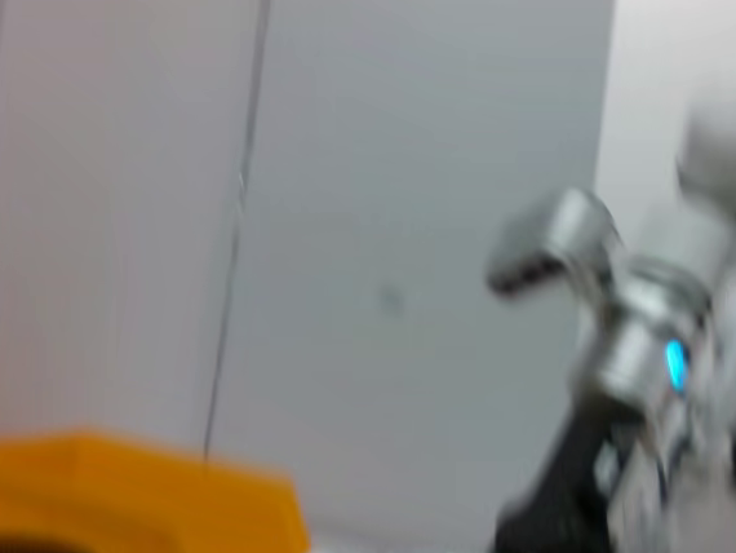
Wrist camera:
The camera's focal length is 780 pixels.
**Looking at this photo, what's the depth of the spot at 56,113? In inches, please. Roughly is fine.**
Close to 24 inches.

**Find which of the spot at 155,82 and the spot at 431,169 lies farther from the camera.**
The spot at 431,169, I'd say.

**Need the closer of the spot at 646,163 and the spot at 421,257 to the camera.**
The spot at 421,257, by the look of it.

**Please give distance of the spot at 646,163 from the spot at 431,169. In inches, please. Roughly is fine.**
I get 57 inches.

